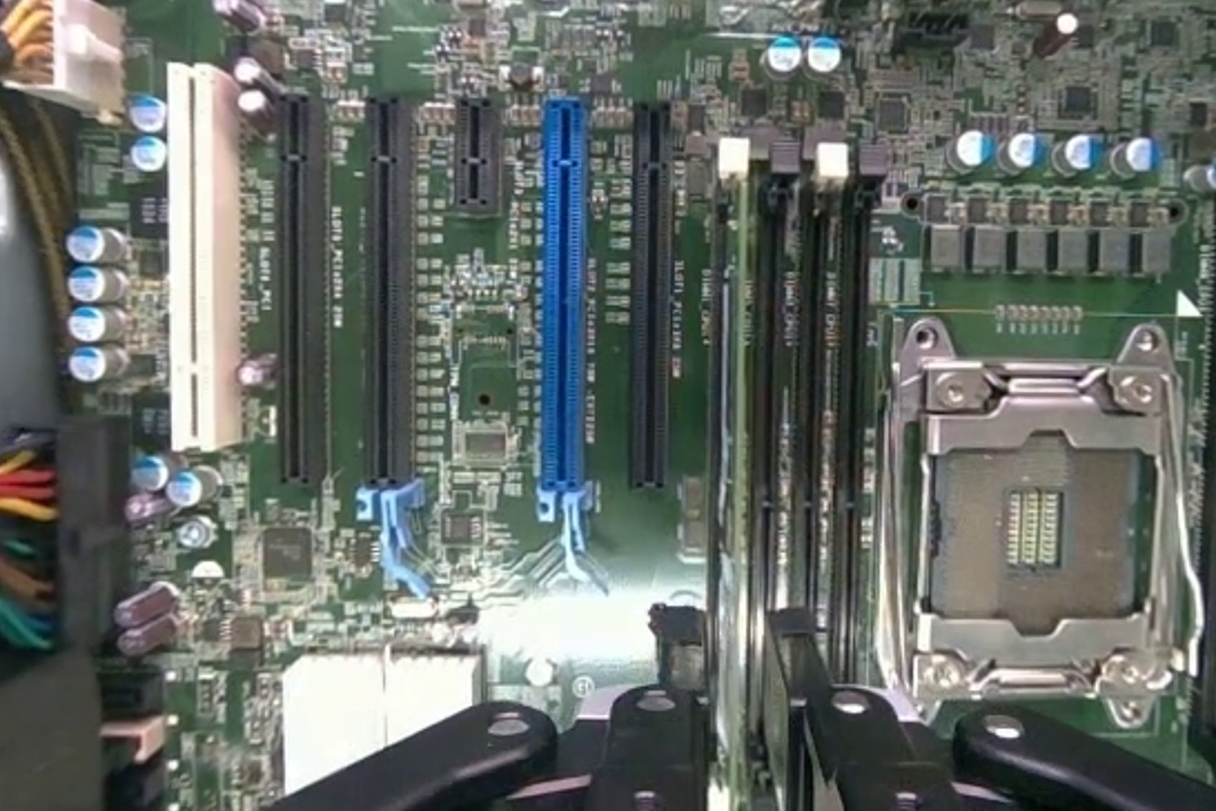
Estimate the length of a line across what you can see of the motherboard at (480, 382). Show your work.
Actual size ≈ 27.6 cm
Edges: (83, 381), (1210, 386)
Apparent size = √((1210 − 83)² + (386 − 381)²) = 1127 px
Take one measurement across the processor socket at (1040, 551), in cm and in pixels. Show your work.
Actual size ≈ 8.3 cm
Edges: (1036, 693), (1046, 361)
Apparent size = √((1046 − 1036)² + (693 − 361)²) = 332 px
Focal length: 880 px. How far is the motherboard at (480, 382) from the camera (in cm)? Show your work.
Distance = focal length × actual size / apparent size = 880 × 27.6 / 1127 = 21.6 cm
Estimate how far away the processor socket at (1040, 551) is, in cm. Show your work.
Distance = focal length × actual size / apparent size = 880 × 8.3 / 332 = 22.0 cm
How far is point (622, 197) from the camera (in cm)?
21.2
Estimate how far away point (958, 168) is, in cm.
21.2
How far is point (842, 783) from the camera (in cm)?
8.9
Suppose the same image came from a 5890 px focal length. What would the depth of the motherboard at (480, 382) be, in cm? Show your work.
Distance = focal length × actual size / apparent size = 5890 × 27.6 / 1127 = 144.2 cm
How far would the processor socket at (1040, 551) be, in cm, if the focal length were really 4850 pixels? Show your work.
Distance = focal length × actual size / apparent size = 4850 × 8.3 / 332 = 121.2 cm
